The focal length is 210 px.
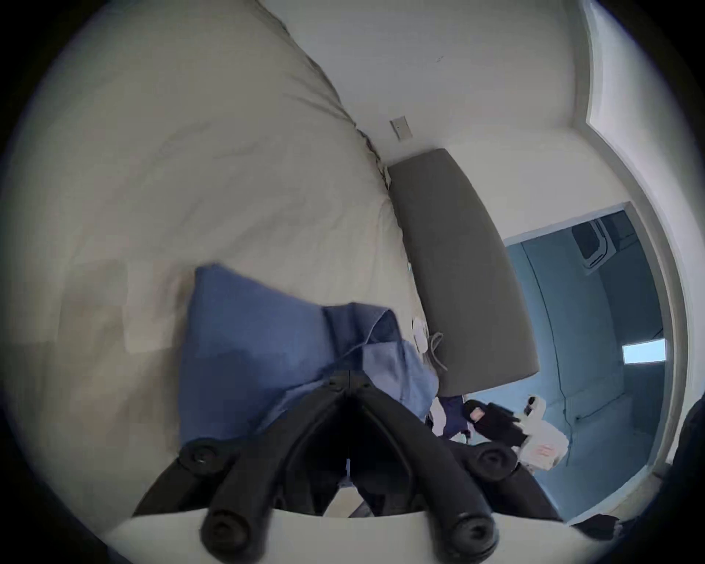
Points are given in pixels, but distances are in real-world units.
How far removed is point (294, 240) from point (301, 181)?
0.109 meters

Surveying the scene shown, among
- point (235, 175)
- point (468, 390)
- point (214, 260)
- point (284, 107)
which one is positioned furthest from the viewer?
point (468, 390)

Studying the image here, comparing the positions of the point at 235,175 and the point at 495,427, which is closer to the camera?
the point at 235,175

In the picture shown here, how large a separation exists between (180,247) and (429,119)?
1521 mm

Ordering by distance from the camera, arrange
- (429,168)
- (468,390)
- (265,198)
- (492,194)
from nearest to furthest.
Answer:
(265,198), (468,390), (492,194), (429,168)

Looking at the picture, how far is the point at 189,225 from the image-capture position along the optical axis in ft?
0.358

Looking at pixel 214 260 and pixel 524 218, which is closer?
pixel 214 260

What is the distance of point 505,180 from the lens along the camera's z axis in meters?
0.982

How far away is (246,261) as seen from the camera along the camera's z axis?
0.152 meters

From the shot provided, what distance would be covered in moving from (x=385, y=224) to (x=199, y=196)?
2.208ft

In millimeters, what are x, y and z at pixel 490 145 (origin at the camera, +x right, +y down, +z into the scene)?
(1025, -1023, 1109)

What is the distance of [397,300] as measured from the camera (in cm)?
55.1

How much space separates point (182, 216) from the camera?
104mm

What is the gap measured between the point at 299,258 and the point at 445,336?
827mm

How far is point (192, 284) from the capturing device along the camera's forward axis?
10.7cm

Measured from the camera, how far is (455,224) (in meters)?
0.990

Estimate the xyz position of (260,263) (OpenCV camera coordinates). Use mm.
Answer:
(-77, -16, 165)

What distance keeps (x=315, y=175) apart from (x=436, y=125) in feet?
4.287

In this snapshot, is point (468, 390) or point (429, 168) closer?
point (468, 390)

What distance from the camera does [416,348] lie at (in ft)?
2.149

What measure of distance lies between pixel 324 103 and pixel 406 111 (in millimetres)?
776

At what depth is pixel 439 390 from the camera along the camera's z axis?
0.779 m

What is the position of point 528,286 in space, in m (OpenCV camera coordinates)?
(4.311, 0.085, 3.935)
